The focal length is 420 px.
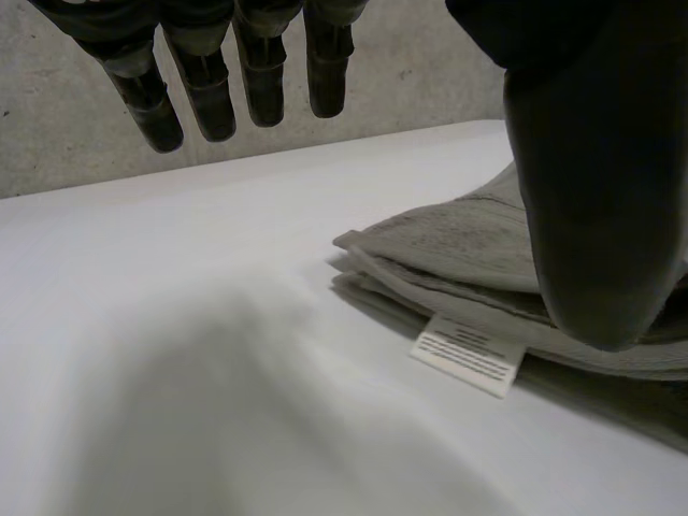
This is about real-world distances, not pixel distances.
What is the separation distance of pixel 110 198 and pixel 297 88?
0.351 metres

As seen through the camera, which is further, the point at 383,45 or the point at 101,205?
the point at 383,45

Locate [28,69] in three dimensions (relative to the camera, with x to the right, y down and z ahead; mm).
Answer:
(-384, -234, 508)

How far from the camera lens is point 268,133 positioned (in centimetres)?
69.5

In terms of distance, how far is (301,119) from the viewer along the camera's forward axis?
2.359 feet

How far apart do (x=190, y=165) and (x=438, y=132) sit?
1.524 feet

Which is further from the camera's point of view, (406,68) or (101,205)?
(406,68)

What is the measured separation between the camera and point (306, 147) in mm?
711

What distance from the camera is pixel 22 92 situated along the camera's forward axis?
0.512m

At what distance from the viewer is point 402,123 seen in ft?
2.743

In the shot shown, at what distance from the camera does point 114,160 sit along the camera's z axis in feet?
1.934

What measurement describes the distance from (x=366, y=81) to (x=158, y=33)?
35.1 cm

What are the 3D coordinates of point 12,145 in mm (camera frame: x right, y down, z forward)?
(-417, -145, 524)

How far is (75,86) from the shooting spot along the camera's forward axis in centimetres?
53.8

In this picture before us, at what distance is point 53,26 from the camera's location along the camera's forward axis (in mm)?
508

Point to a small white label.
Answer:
(468, 353)

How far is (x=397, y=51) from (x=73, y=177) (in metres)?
0.578
